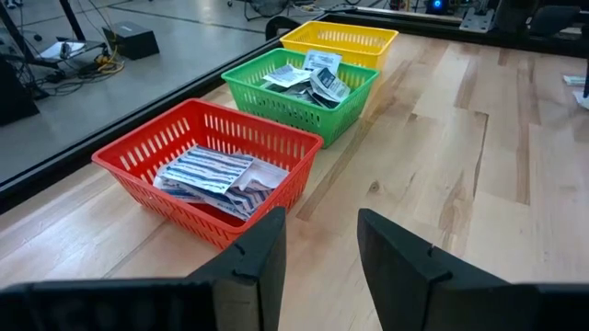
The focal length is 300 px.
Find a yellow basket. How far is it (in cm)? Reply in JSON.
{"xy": [356, 41], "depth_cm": 49.3}
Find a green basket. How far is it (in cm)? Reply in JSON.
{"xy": [262, 102], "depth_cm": 33.2}
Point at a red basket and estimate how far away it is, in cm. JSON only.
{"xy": [201, 123], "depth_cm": 30.6}
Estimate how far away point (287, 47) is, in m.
0.438
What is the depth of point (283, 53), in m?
0.408
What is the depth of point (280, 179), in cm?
26.2
